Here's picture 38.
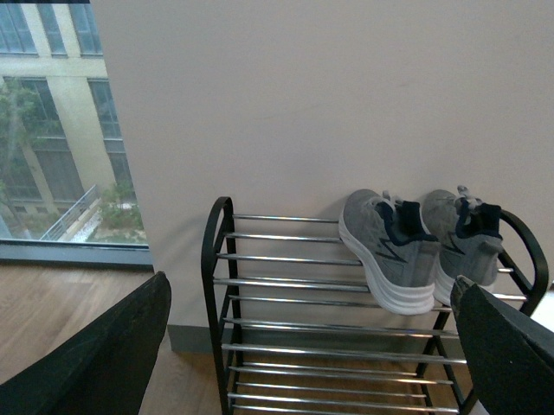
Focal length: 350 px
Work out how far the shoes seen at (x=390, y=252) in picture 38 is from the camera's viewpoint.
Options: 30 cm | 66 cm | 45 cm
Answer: 45 cm
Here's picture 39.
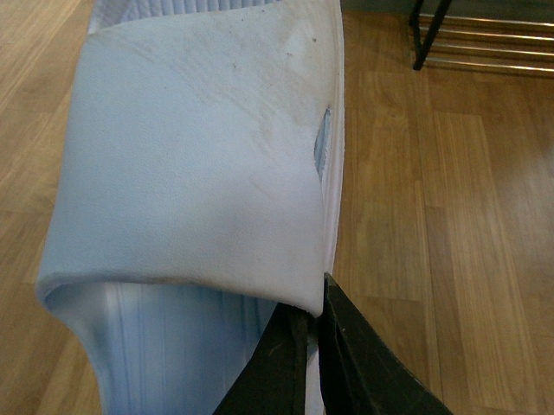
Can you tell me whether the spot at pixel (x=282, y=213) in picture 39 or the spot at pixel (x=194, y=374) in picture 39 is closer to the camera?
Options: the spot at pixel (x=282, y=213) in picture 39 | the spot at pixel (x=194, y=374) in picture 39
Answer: the spot at pixel (x=282, y=213) in picture 39
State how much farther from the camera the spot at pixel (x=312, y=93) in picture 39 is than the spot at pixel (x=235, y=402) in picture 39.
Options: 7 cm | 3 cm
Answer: 3 cm
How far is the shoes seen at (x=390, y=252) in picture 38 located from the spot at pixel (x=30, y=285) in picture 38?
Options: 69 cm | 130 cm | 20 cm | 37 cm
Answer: 130 cm
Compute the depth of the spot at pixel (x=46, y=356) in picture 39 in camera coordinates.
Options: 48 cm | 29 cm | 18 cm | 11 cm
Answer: 48 cm
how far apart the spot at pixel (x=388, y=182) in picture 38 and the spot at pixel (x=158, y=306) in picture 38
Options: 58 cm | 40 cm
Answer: 58 cm
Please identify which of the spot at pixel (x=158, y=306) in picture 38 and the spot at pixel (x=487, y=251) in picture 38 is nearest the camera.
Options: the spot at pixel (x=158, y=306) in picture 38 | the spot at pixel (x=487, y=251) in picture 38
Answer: the spot at pixel (x=158, y=306) in picture 38
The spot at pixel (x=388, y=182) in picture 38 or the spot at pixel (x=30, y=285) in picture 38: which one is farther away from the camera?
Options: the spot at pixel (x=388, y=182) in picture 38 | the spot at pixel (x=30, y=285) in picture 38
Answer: the spot at pixel (x=30, y=285) in picture 38
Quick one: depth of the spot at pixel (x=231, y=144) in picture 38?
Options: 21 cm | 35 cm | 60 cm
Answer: 60 cm
